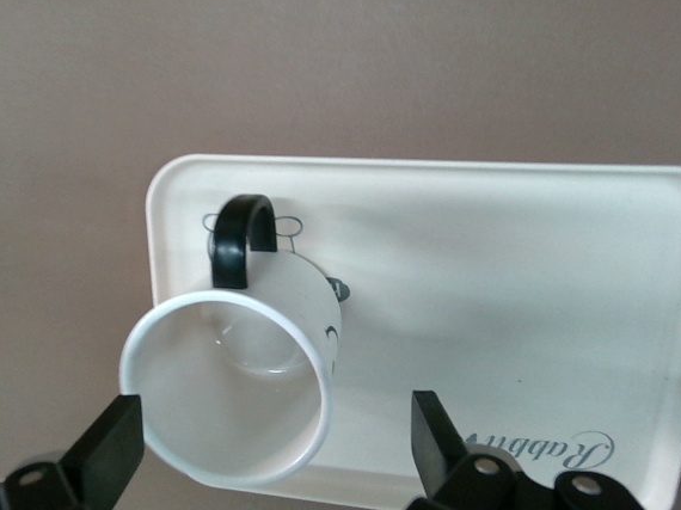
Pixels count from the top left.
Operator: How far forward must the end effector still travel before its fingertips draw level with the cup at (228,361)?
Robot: 11.3 cm
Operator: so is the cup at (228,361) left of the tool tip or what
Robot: yes
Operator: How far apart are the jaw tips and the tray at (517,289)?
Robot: 15.6 cm
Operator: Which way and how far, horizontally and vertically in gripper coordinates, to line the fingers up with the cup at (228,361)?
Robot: 3.8 cm left; 2.8 cm down
